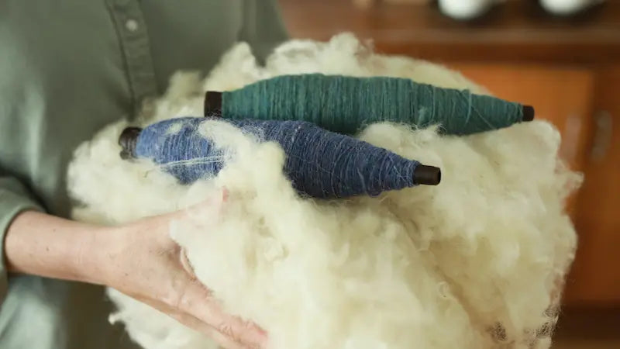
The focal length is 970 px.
Question: Checking: how far is the spot at pixel [546, 261] from my camera right now? Round it.
Answer: Approx. 78 cm

Question: Checking: how far is the green yarn at [366, 104] from my camera right now? Round it.
Answer: Approx. 80 cm

Question: Checking: how far is the spot at pixel [295, 165] from my camera right now? Round it.
Answer: Approx. 72 cm

